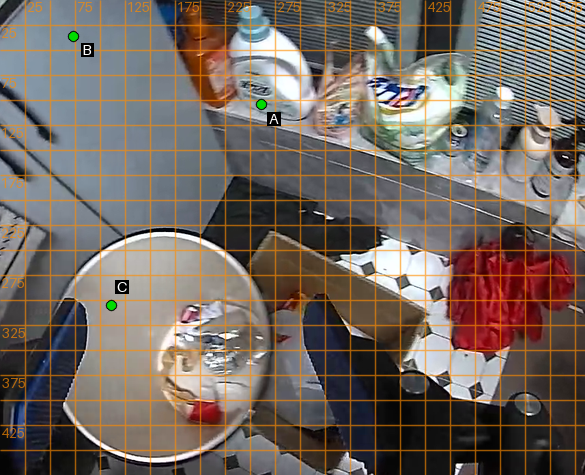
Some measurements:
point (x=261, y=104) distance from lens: 32.8 inches
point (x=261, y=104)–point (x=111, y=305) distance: 21.0 inches
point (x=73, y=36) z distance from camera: 18.1 inches
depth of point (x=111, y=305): 18.5 inches
